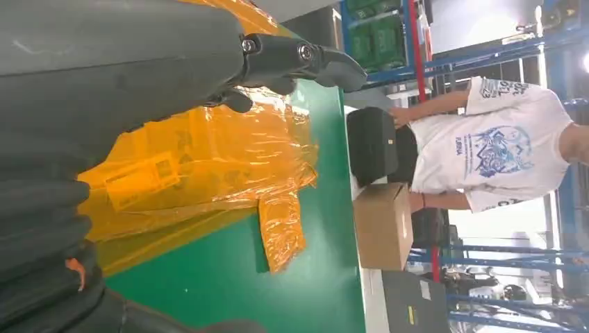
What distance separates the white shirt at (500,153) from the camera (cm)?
109.0 cm
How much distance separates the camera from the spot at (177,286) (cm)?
31.9 cm
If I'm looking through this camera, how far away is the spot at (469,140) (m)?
1.127 m
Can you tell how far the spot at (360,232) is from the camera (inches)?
33.2 in
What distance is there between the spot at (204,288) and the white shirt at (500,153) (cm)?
115.0 cm
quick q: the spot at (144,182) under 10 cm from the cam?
no
